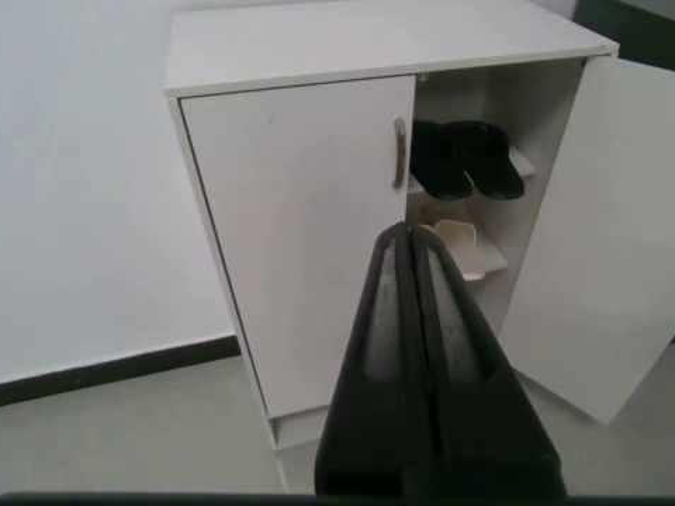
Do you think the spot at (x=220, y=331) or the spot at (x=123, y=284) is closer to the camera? The spot at (x=123, y=284)
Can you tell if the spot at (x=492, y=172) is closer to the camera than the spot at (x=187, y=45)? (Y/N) N
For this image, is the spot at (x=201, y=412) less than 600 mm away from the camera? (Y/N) N
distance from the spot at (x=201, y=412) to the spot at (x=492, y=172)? 823 mm
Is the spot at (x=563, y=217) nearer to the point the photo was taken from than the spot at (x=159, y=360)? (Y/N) Y
